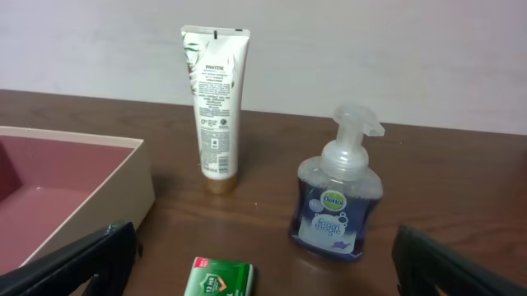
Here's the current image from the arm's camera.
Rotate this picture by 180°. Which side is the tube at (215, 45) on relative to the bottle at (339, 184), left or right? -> right
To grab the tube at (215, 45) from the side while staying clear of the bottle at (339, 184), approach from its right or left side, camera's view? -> left
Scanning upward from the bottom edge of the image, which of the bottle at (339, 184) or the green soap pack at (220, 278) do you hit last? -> the bottle
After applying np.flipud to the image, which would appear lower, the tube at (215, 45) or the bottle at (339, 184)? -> the tube
